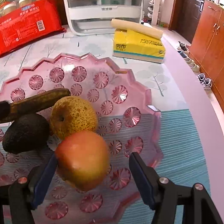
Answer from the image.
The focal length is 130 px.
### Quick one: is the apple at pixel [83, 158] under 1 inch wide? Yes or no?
No

